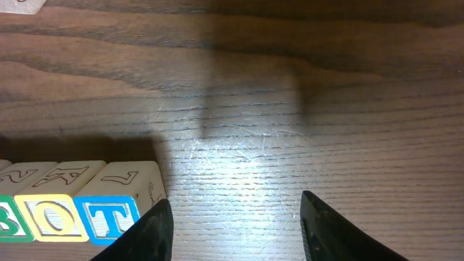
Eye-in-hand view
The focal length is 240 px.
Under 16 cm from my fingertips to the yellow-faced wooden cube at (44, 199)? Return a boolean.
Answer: true
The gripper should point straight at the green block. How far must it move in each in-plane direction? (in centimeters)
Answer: left 10.8, down 2.5
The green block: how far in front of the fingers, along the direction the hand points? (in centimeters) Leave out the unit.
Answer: 1.3
